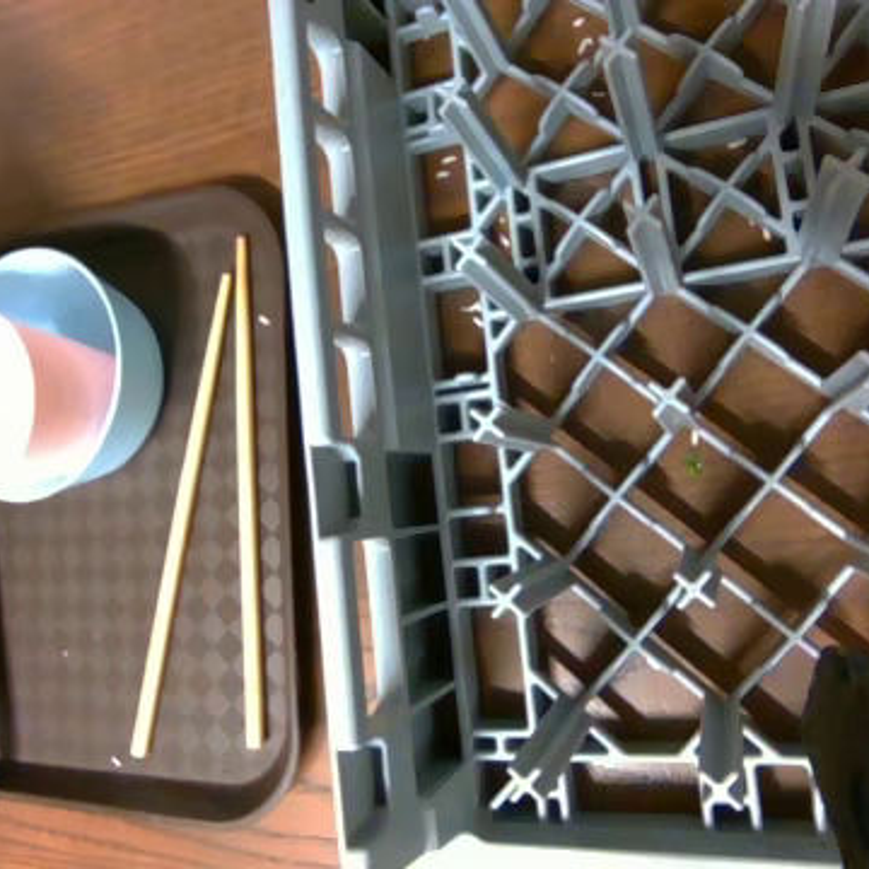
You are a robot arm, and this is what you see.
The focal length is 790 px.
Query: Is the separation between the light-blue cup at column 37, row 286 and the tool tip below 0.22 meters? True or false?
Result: false
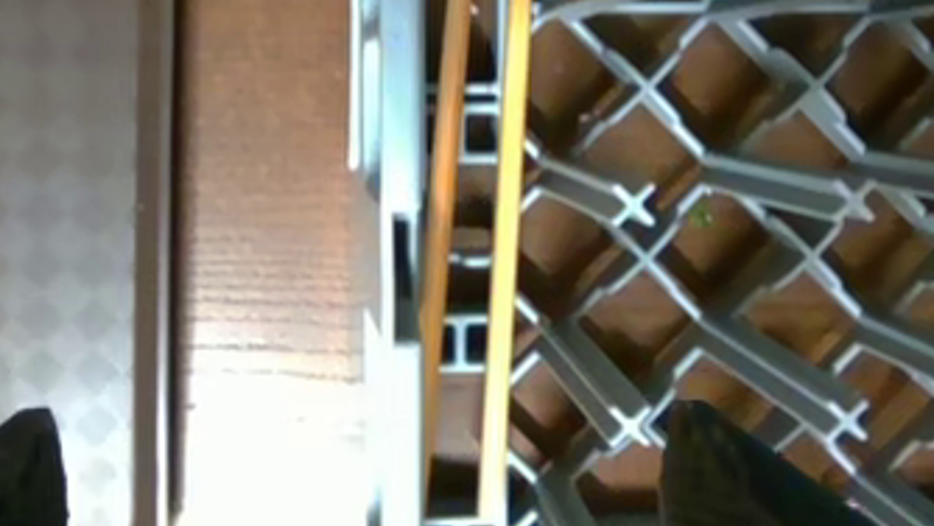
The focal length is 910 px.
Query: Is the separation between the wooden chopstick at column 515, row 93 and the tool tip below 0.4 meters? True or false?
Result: true
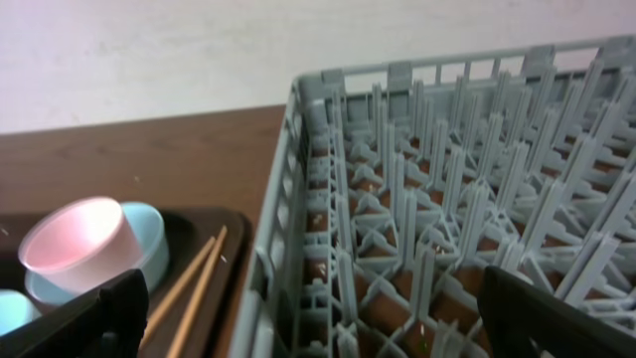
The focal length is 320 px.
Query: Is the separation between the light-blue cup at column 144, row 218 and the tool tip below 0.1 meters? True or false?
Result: false
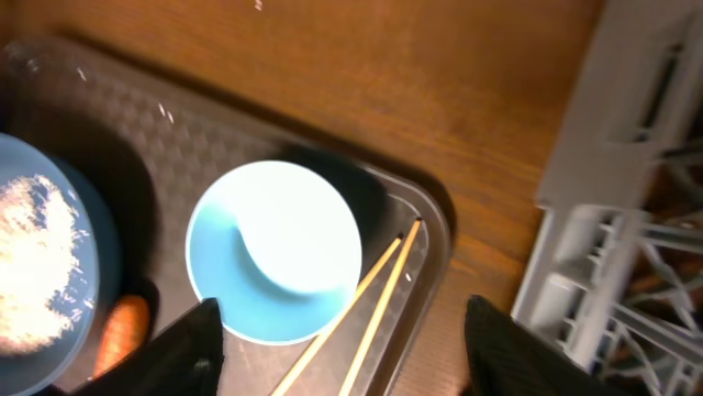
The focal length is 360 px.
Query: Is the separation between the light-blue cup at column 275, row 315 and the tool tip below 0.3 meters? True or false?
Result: true
